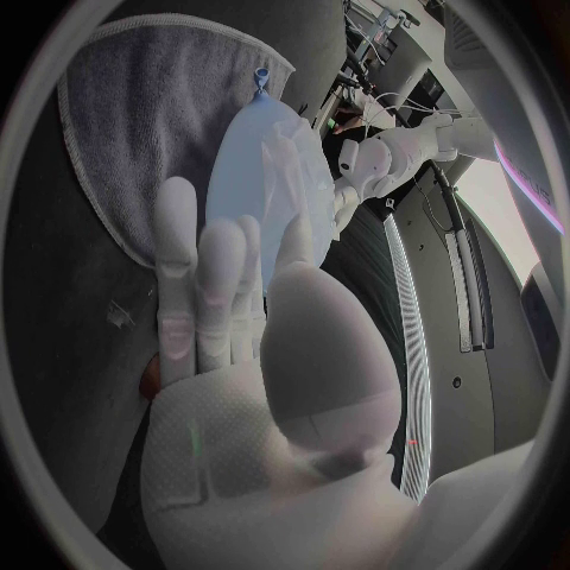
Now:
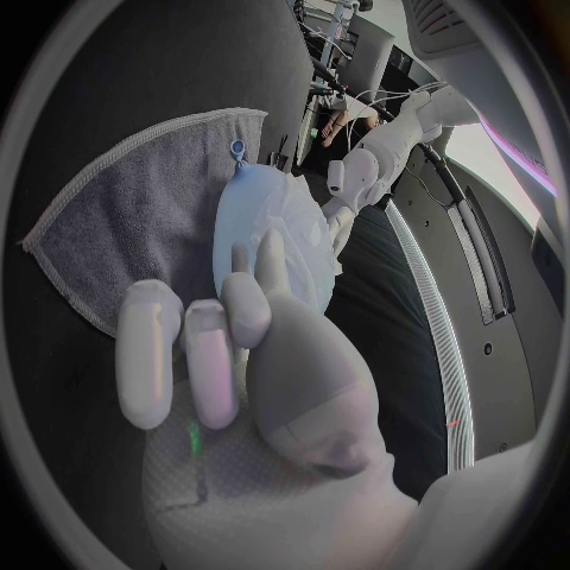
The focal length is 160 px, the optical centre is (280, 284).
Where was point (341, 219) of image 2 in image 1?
[346, 195]
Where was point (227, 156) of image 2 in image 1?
[250, 85]
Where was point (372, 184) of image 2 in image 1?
[382, 176]
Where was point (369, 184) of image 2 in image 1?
[380, 175]
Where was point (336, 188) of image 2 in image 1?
[347, 166]
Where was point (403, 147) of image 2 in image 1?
[417, 154]
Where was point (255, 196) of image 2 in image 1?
[272, 121]
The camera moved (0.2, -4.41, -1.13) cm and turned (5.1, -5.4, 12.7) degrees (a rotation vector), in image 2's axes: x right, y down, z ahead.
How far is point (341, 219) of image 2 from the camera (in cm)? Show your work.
Match in image 1: (346, 195)
Lens distortion: too large to triangulate
Depth ≈ 30.6 cm
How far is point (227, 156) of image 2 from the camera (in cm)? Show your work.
Match in image 1: (250, 85)
Lens distortion: too large to triangulate
Depth ≈ 17.6 cm
